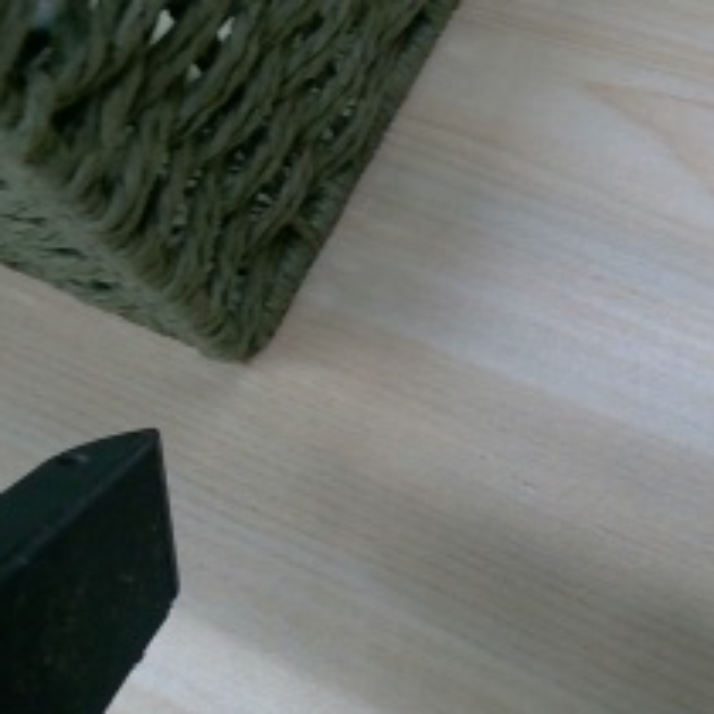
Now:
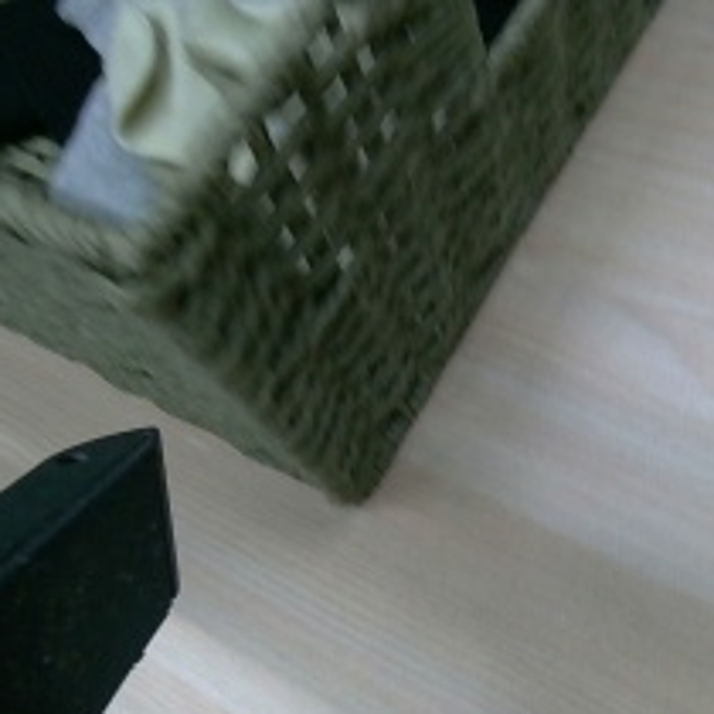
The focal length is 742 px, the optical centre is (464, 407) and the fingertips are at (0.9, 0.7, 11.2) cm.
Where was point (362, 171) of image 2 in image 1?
out of view
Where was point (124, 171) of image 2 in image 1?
out of view
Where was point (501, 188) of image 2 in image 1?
out of view
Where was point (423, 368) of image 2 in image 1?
[328, 177]
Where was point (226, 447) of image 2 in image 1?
[67, 301]
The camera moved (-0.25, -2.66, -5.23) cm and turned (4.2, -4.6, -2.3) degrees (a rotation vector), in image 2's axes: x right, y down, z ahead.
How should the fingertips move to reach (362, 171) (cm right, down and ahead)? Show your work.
In image 1: out of view, so can't triangulate
Depth ≈ 13.9 cm
Right of the camera = (x - centre x) × depth / focal length = (362 - 464) × 13.9 / 742 = -1.9 cm
Down from the camera = (y - centre y) × depth / focal length = (171 - 407) × 13.9 / 742 = -4.4 cm
From the fingertips = (right, down, depth) - fingertips = (-1.9, -4.4, 13.9) - (0.9, 0.7, 11.2) = (-2.8, -5.1, 2.7) cm
If I closed now, would that point be between the fingertips? no
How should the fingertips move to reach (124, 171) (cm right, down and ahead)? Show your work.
In image 1: out of view, so can't triangulate
Depth ≈ 23.4 cm
Right of the camera = (x - centre x) × depth / focal length = (124 - 464) × 23.4 / 742 = -10.7 cm
Down from the camera = (y - centre y) × depth / focal length = (171 - 407) × 23.4 / 742 = -7.4 cm
From the fingertips = (right, down, depth) - fingertips = (-10.7, -7.4, 23.4) - (0.9, 0.7, 11.2) = (-11.6, -8.1, 12.2) cm
If I closed now, would that point be between the fingertips? no
